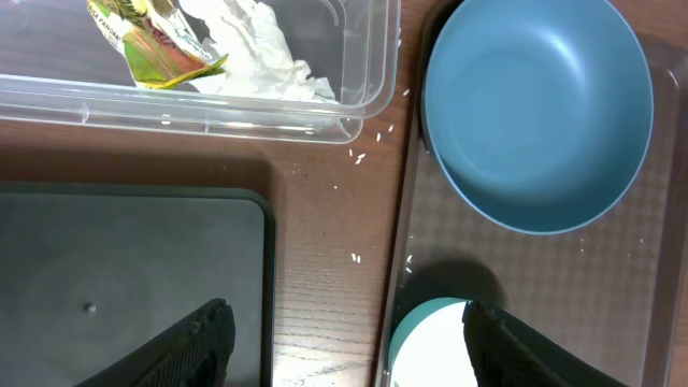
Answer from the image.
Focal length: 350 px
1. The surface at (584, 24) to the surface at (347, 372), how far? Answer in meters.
0.354 m.
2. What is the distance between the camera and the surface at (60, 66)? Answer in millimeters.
248 mm.
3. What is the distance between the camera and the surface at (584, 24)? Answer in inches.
11.3 in.
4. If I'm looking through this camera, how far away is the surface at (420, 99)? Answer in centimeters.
29.5 cm.
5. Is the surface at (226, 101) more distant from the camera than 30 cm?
No.
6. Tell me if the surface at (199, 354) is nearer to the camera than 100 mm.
Yes.
